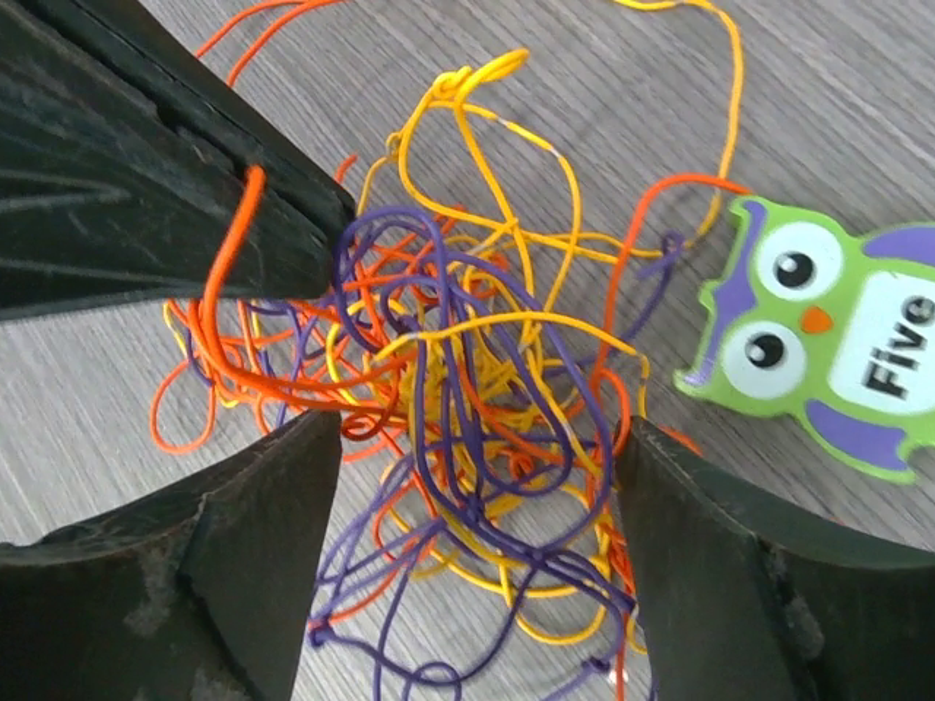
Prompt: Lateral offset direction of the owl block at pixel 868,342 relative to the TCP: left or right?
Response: Right.

